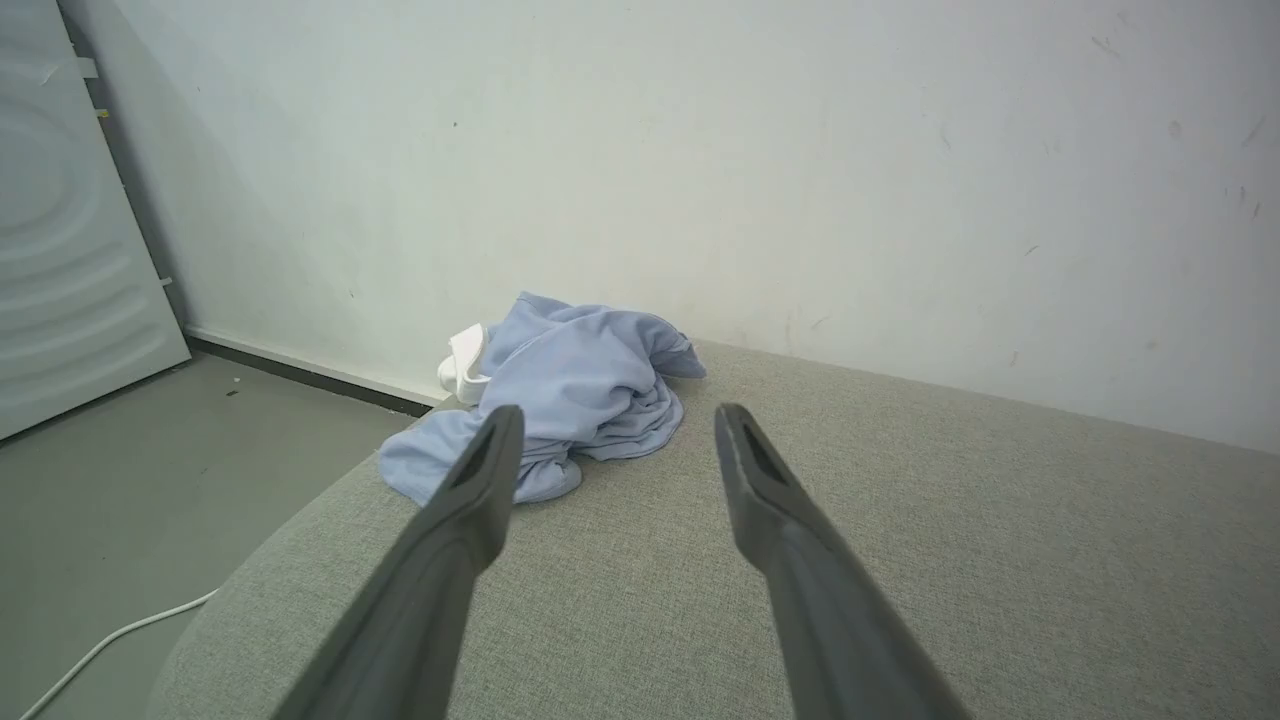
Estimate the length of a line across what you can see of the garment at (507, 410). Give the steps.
True span ≈ 24.2 cm
Opposite edges: (380, 472), (676, 330)
Apparent span = √((676 − 380)² + (472 − 330)²) = 328 px
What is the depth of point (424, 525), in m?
0.072
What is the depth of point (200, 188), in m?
1.016
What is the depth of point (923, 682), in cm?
5.2
